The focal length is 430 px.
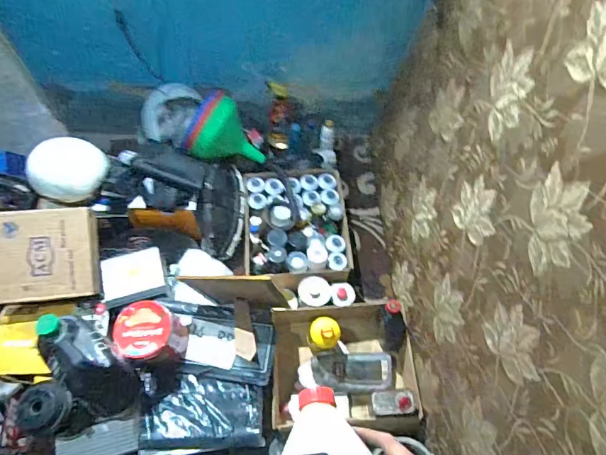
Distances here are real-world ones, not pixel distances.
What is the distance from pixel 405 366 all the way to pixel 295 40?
117.0 cm

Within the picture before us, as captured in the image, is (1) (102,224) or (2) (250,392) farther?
(1) (102,224)

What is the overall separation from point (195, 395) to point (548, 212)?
38.38 inches

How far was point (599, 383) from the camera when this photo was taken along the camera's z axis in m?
0.611

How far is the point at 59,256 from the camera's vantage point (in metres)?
1.305

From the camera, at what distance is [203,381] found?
1189 mm

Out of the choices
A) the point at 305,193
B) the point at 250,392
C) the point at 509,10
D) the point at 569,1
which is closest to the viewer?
the point at 569,1

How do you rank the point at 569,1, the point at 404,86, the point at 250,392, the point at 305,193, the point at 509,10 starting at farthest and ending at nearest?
the point at 305,193, the point at 404,86, the point at 250,392, the point at 509,10, the point at 569,1

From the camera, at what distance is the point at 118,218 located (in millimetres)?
1405

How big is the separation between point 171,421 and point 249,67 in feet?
4.085

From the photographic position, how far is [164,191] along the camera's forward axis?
137.6cm

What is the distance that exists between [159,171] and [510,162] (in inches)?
41.13

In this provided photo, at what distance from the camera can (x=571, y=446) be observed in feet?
2.186

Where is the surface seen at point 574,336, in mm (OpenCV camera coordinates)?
(419, 168, 664)

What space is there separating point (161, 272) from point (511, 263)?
38.68 inches

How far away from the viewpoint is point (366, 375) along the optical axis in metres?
1.313

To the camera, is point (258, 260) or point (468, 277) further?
point (258, 260)

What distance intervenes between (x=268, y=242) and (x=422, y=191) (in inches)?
20.29

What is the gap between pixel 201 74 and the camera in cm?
166.6

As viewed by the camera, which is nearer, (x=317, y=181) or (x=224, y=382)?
(x=224, y=382)

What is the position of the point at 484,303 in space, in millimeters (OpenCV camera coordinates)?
(394, 166, 934)

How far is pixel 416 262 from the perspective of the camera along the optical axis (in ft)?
4.103

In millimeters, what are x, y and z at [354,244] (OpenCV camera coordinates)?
(196, 66, 1632)
